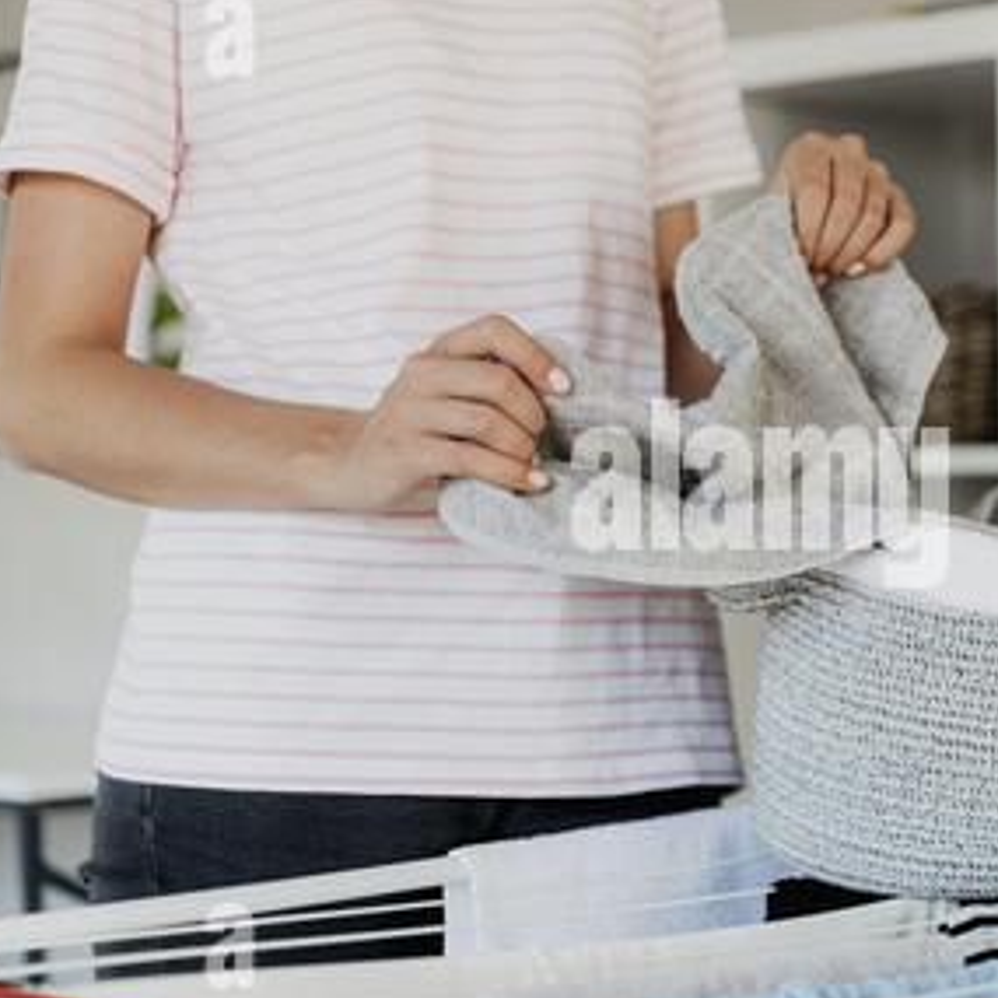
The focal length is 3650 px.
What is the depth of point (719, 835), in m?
2.109
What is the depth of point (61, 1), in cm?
220.5
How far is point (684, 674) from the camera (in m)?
2.346
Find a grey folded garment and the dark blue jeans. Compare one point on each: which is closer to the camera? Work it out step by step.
Grey folded garment: pixel (754, 411), depth ≈ 202.0 cm
Dark blue jeans: pixel (316, 849), depth ≈ 222.8 cm
Depths: 202.0 < 222.8
Closer to the camera: grey folded garment
